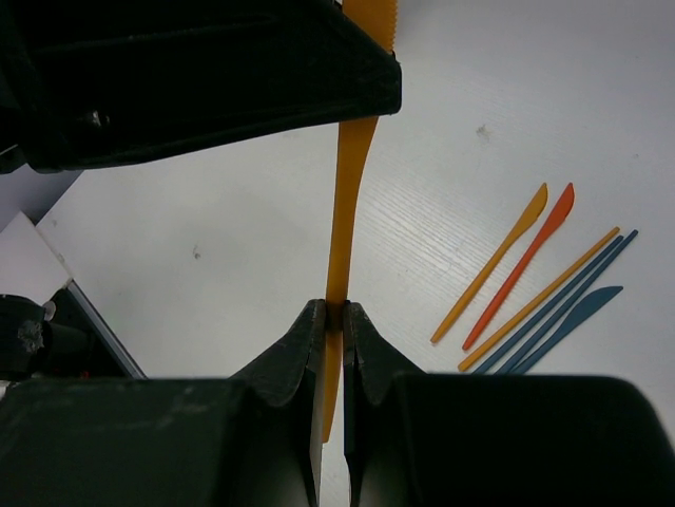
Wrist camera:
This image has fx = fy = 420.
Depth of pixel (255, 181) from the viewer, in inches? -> 20.3 in
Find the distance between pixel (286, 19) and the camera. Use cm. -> 9.0 cm
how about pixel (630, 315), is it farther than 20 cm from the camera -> yes
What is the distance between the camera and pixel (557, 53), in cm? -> 44.3 cm
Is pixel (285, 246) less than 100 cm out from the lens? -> yes
